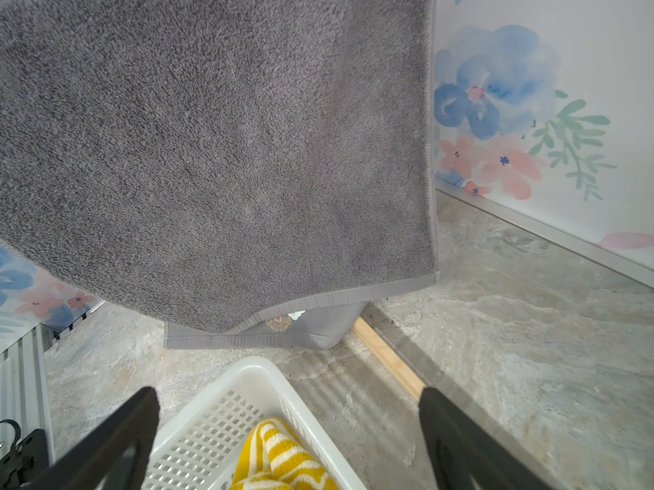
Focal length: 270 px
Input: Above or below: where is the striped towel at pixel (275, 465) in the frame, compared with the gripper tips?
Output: below
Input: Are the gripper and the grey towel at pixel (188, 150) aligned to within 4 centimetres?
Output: nope
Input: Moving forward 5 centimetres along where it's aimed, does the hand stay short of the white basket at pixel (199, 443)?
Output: yep
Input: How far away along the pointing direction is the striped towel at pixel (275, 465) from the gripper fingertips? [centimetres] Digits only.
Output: 8.7
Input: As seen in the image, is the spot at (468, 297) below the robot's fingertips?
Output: nope
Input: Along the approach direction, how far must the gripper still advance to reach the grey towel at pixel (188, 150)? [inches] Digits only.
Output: 6.7
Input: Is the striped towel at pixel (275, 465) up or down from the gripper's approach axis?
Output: down
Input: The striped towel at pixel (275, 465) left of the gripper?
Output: yep
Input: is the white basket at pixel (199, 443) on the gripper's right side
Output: nope
